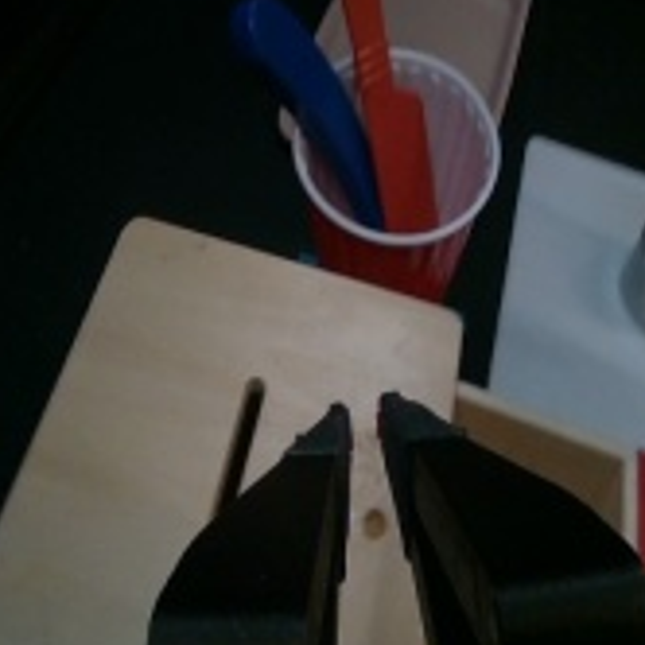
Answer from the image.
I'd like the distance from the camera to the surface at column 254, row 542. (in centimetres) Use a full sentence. The depth of the surface at column 254, row 542 is 8.6 cm.
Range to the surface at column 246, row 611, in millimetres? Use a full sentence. Looking through the camera, the surface at column 246, row 611 is about 73 mm away.
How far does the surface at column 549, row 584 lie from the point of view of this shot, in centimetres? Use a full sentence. The surface at column 549, row 584 has a depth from the camera of 7.2 cm.
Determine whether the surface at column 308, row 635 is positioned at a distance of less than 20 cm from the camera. yes
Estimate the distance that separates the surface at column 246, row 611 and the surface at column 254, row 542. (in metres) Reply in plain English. Straight-line distance, the surface at column 246, row 611 to the surface at column 254, row 542: 0.014 m.
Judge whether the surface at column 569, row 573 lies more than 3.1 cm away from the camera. yes
